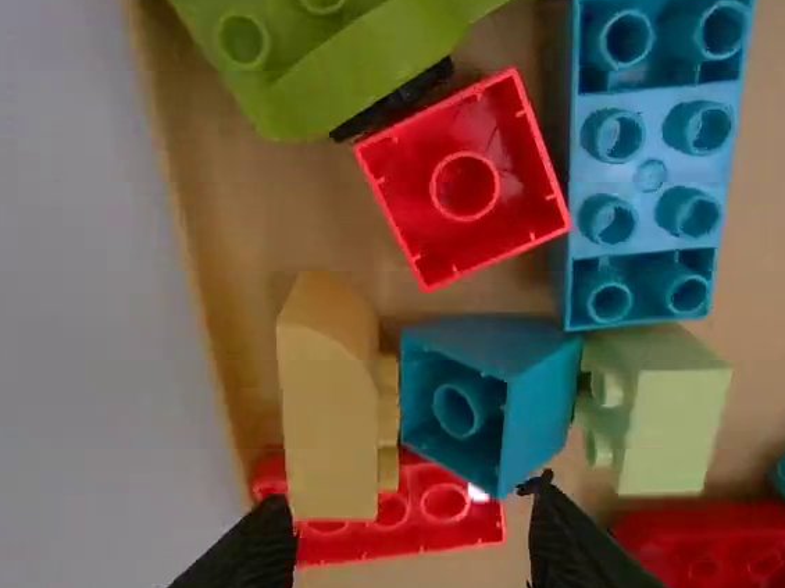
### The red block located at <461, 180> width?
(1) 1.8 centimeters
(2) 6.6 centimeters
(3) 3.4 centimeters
3

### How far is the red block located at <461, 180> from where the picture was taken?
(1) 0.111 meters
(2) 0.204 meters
1

